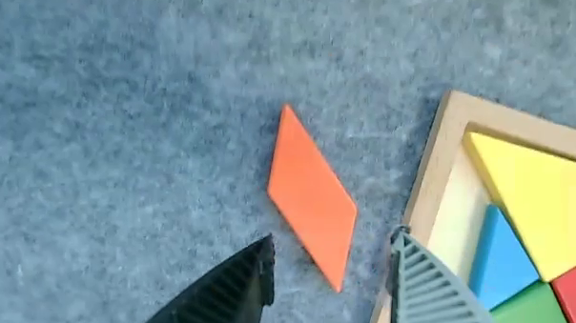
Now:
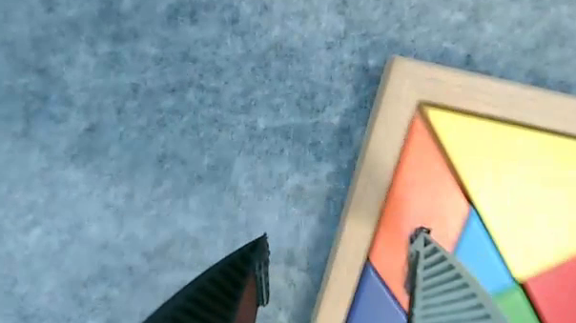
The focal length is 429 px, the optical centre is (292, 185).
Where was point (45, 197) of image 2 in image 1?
[164, 182]
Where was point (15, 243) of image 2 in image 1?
[125, 223]
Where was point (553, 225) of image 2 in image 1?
[568, 229]
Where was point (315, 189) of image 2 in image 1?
[384, 192]
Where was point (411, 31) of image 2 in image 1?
[459, 79]
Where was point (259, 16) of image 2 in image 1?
[356, 57]
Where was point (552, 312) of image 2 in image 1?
[574, 310]
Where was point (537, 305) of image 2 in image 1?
[562, 303]
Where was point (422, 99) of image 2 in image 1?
[471, 120]
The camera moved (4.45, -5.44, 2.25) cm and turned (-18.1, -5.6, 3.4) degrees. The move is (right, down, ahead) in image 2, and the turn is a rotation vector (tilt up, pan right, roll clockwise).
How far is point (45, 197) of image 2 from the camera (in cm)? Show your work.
Same point in image 1: (164, 182)
Lens distortion: small
Without the rotation = (164, 182) rotated by (18.1, 5.6, -3.4) degrees = (199, 50)
Parallax in x = 199 - 45 = 154 px
Pixels from centre = 199 - 292 = -93 px
Depth = (focal length * move right - pixels from centre * move ahead) / parallax = (429 * 4.45 - (-93) * 2.25) / 154 = (1909.05 - (-209.25)) / 154 = 2118.3 / 154 = 13.8 cm
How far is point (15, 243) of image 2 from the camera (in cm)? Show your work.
Same point in image 1: (125, 223)
Lens distortion: small
Without the rotation = (125, 223) rotated by (18.1, 5.6, -3.4) degrees = (168, 95)
Parallax in x = 168 - 15 = 153 px
Pixels from centre = 168 - 292 = -124 px
Depth = (focal length * move right - pixels from centre * move ahead) / parallax = (429 * 4.45 - (-124) * 2.25) / 153 = (1909.05 - (-279)) / 153 = 2188.05 / 153 = 14.3 cm
